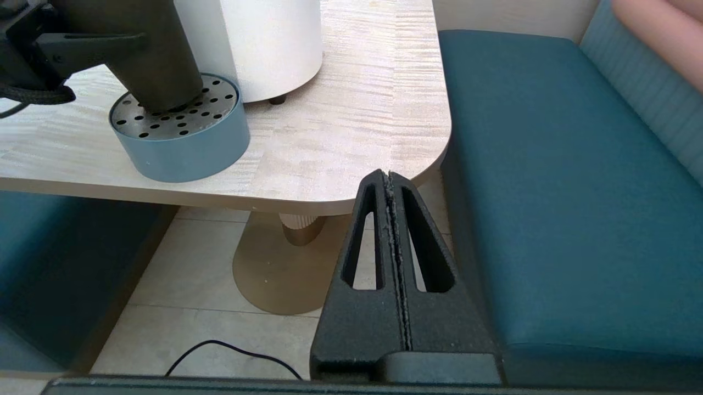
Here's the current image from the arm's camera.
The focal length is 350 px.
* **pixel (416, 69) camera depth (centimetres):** 49
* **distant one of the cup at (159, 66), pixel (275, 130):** pixel (275, 130)
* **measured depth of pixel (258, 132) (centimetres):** 39
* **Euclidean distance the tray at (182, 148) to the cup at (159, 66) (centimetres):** 7
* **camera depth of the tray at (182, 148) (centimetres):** 31
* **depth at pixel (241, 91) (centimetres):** 40
